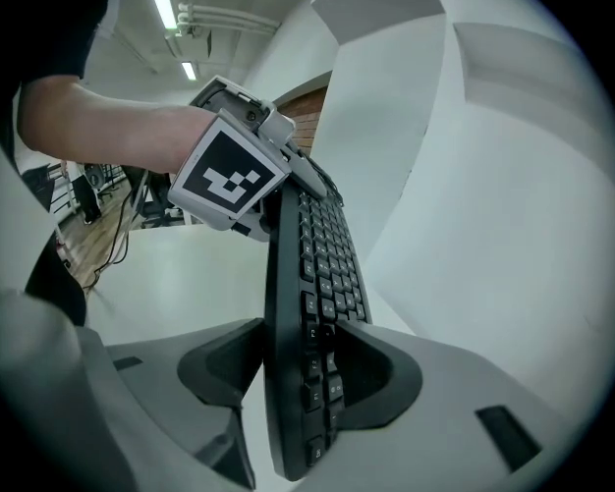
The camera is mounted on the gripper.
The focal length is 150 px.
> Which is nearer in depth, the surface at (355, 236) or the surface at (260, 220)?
The surface at (260, 220)
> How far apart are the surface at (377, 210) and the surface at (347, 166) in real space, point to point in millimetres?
161 mm
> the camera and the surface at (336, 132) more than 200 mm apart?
Yep
